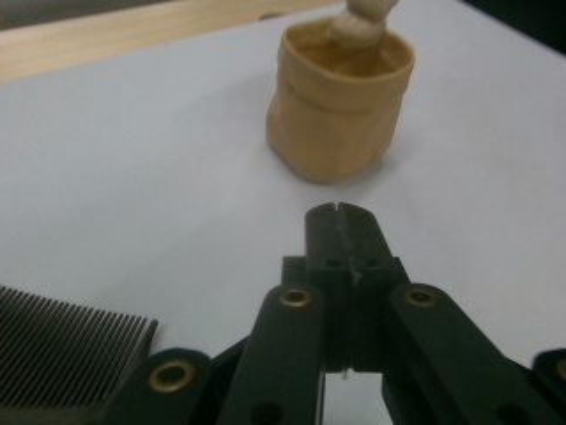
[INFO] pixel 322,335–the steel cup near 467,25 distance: not in the image
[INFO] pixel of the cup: 336,101
